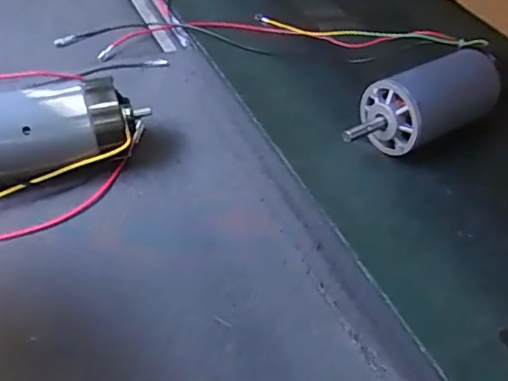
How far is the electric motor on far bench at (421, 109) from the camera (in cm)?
56.2
